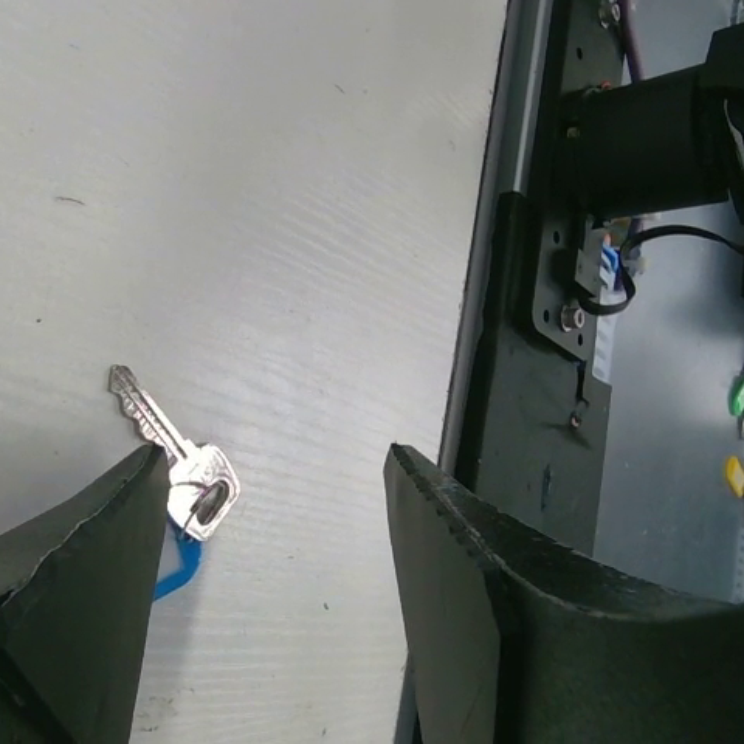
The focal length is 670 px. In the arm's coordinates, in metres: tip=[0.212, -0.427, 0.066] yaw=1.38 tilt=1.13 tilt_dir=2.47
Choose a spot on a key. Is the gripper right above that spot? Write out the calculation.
Key: at (203, 479)
Going straight down, the gripper lands at: (178, 454)
Error right in the image ≈ 0.007 m
Error up in the image ≈ -0.007 m
Image right, in the arm's axes = (cos(yaw), sin(yaw)) = (cos(1.38), sin(1.38)) = (0.190, 0.982)
Image up, in the arm's axes = (-sin(yaw), cos(yaw)) = (-0.982, 0.190)
Move = error right · image right + error up · image up = 0.007 · (0.190, 0.982) + (-0.007) · (-0.982, 0.190) = (0.008, 0.006) m
New position = tip + move = (0.212, -0.427) + (0.008, 0.006) = (0.220, -0.421) m
Distance to move = √(0.008² + 0.006²) = 0.010 m
Lined up (within 0.02 m)? 0.010 < 0.02, so yes
